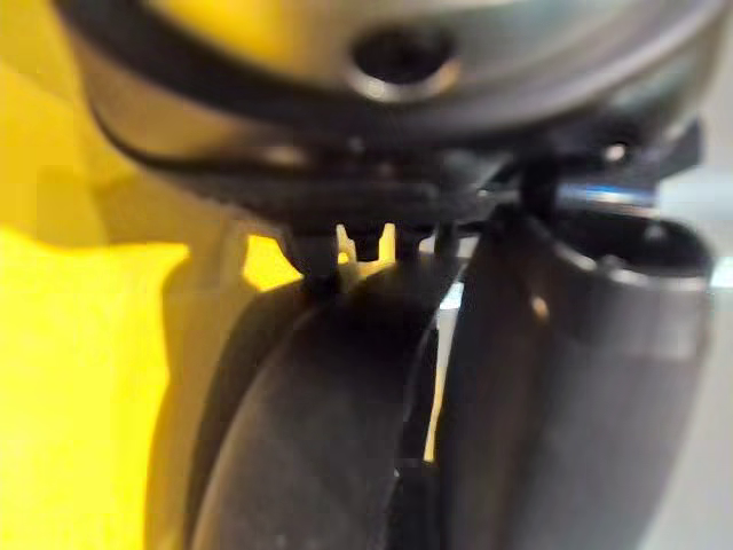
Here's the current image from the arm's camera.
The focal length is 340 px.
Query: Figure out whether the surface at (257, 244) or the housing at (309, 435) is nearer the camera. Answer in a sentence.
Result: Looking at the housing at (309, 435) and the surface at (257, 244), what sits nearer the lens is the housing at (309, 435).
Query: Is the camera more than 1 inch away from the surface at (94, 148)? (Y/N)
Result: Y
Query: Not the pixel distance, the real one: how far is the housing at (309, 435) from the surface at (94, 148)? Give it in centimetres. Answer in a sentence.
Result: The vector from the housing at (309, 435) to the surface at (94, 148) has a length of 7.1 centimetres.
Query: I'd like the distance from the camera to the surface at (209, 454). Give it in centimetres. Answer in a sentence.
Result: The surface at (209, 454) is at a depth of 8.8 centimetres.
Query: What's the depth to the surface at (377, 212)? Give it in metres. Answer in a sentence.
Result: In camera coordinates, the surface at (377, 212) has a depth of 0.065 metres.
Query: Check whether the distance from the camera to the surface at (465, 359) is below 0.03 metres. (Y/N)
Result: N
